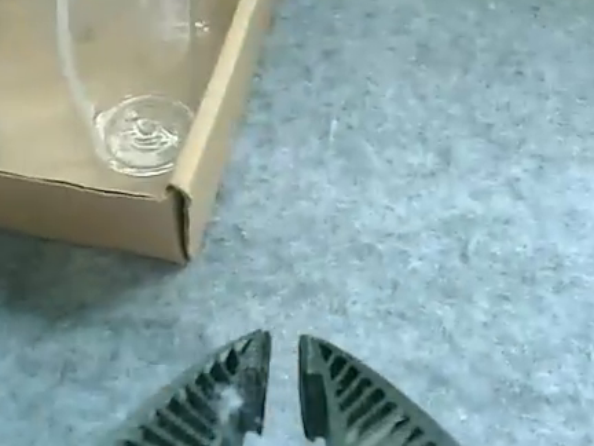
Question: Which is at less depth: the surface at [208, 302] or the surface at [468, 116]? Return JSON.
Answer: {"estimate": "surface at [208, 302]"}

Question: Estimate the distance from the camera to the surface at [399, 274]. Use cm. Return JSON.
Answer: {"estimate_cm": 19.9}

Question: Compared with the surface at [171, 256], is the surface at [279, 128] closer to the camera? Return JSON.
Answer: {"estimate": false}

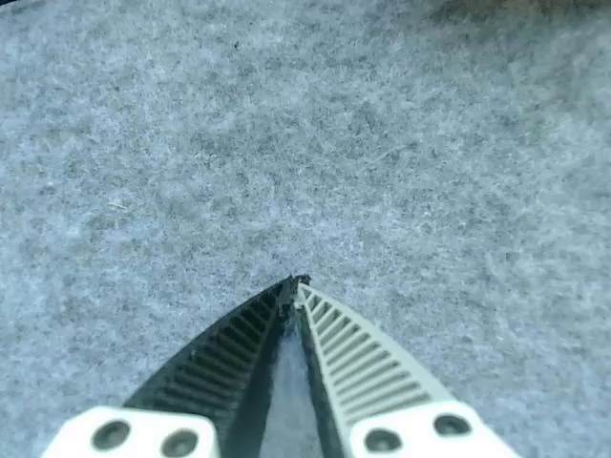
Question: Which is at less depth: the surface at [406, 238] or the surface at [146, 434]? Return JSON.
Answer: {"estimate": "surface at [146, 434]"}

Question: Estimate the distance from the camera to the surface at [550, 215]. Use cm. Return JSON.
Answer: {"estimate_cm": 12.4}

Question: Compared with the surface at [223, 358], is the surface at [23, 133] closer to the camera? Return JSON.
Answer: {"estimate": false}

